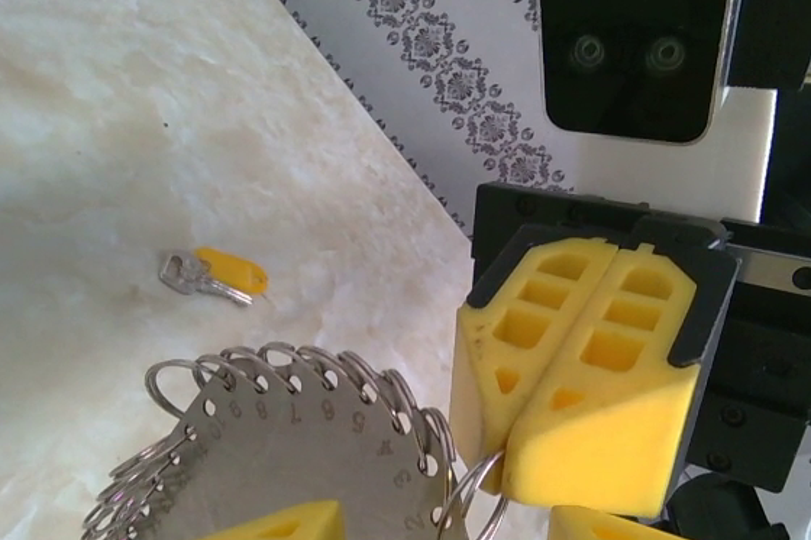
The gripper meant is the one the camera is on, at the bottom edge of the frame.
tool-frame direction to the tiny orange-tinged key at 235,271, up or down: down
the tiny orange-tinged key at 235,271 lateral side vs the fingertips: left
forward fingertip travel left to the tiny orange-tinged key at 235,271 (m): 0.243
